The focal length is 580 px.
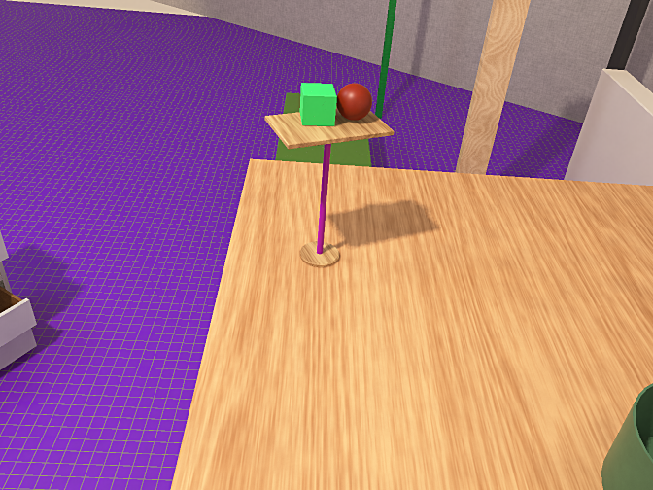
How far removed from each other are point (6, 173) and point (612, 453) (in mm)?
2563

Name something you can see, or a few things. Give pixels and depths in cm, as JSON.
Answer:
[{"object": "block", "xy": [318, 104], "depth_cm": 88.3}, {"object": "ball", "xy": [354, 101], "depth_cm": 89.3}]

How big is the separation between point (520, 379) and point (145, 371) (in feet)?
3.885

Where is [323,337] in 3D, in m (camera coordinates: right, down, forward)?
(-0.005, 0.143, 0.903)

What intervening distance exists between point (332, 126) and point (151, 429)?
104.1 cm

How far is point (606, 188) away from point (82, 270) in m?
1.671

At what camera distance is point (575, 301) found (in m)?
1.013

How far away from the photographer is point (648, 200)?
52.05 inches

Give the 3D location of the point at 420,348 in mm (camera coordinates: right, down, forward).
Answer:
(145, 159, 898)

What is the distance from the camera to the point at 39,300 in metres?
1.915

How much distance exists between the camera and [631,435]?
0.665m

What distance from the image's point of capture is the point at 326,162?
95.2 cm

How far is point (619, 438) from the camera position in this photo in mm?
701

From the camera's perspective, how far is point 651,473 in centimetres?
62.6

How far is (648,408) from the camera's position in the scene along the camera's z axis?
2.452ft
